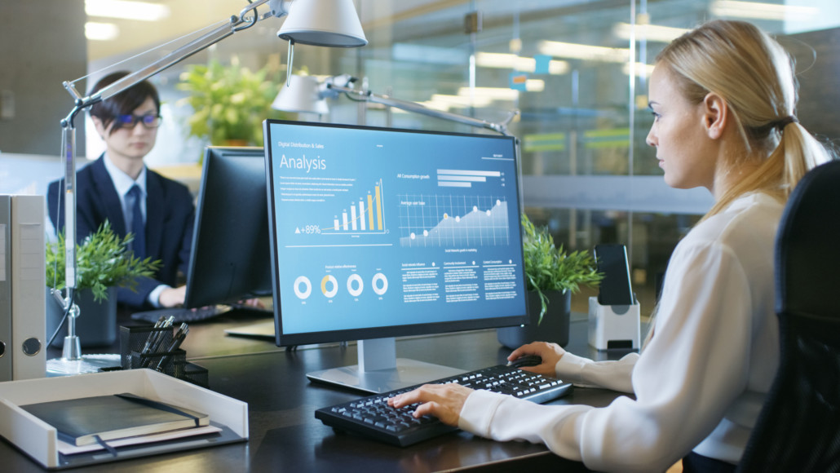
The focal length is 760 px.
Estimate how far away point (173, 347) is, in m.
1.34
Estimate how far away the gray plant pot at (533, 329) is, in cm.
179.5
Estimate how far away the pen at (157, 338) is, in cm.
134.9
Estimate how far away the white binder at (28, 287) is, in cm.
124.1
